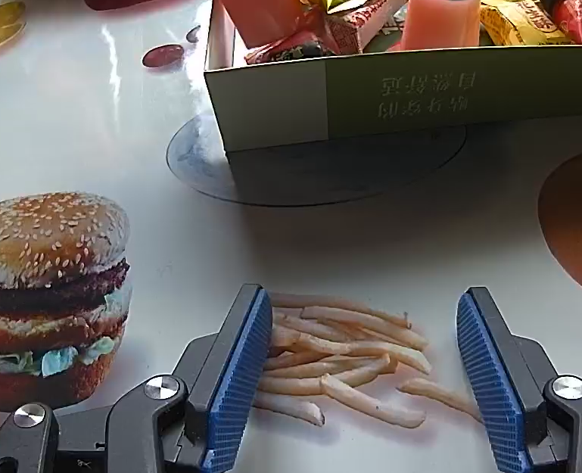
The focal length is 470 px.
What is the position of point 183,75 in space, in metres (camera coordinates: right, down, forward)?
(-0.050, -0.071, 0.197)

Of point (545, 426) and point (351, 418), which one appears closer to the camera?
point (545, 426)

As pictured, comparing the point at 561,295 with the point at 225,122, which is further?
the point at 225,122

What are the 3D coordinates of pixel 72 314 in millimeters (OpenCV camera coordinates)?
(-72, 27, 139)

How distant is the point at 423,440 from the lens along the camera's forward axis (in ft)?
0.359

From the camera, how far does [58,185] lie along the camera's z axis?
0.168 metres

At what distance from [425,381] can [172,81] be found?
6.29 inches

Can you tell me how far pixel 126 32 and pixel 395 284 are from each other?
19.4cm

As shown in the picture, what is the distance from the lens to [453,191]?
0.149 meters

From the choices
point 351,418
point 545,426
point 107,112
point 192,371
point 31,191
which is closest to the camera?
point 545,426

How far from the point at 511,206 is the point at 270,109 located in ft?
0.287

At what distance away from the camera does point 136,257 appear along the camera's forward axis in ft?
0.487

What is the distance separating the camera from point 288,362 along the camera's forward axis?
12.6cm

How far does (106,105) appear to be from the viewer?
19.1 centimetres

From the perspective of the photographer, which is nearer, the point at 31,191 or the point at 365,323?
the point at 365,323

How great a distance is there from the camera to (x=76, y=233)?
0.155 m

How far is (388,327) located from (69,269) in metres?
0.107

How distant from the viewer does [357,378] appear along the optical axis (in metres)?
0.121

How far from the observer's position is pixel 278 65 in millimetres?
137

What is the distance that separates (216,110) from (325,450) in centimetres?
11.0

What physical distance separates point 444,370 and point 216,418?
68 millimetres

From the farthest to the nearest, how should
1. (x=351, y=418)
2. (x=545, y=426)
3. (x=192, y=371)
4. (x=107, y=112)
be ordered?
(x=107, y=112) > (x=351, y=418) > (x=192, y=371) > (x=545, y=426)

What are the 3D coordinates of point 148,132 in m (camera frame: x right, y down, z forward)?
(-0.058, -0.040, 0.179)
